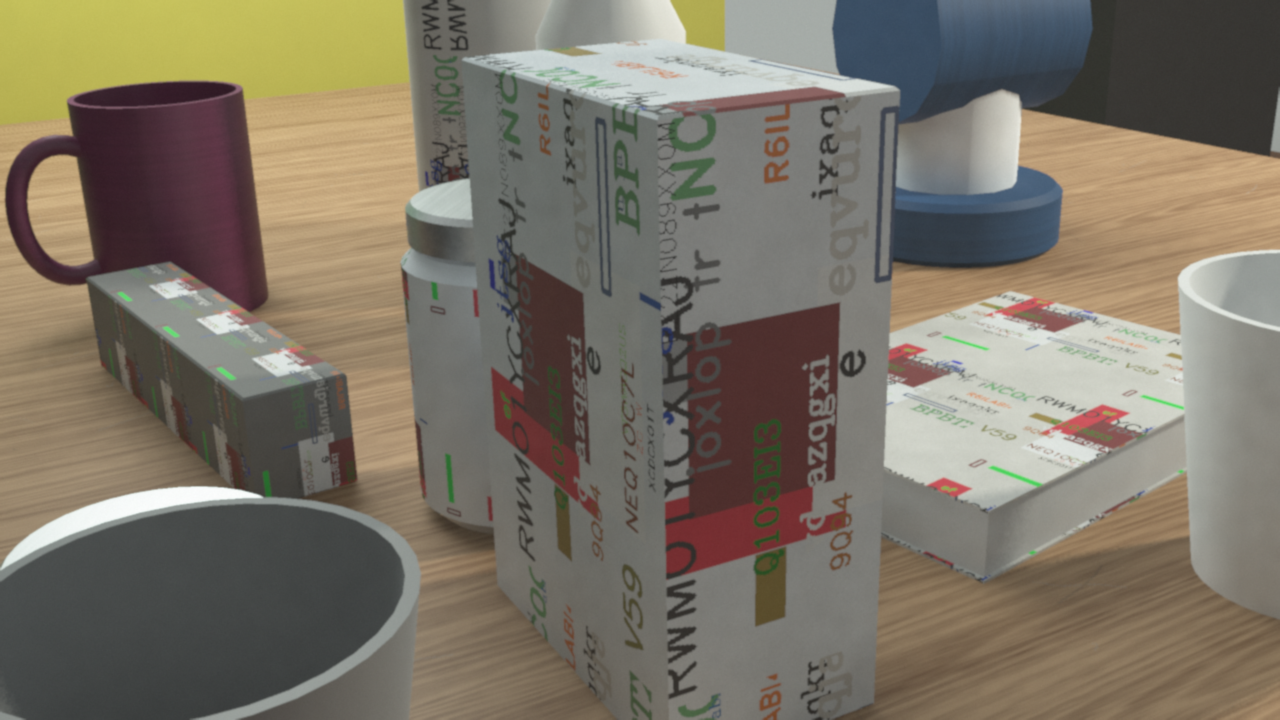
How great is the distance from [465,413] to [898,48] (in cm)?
38.2

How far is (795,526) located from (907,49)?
17.37 inches

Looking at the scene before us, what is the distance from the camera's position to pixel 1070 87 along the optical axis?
2.637 meters

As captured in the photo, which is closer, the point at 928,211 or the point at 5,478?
the point at 5,478

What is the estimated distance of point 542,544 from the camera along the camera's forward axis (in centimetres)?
37.8

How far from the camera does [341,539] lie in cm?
28.4

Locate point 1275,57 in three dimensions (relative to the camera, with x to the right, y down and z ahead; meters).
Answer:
(1.302, -0.620, 2.772)

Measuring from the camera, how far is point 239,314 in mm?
545

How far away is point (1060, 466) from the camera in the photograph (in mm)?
435

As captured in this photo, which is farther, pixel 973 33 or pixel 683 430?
pixel 973 33

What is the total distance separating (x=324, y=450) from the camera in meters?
0.483

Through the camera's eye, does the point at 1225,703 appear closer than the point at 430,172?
Yes

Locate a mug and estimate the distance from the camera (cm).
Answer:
(155,186), 64.0 cm

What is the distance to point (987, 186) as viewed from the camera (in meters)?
0.738

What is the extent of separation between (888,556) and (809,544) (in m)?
0.112

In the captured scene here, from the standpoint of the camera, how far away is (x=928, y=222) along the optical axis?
0.720m

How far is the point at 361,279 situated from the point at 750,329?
1.542 ft

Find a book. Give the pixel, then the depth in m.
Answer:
(1024, 428), 0.464 m

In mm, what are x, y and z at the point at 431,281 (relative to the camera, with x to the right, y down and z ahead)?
(-65, -25, 423)
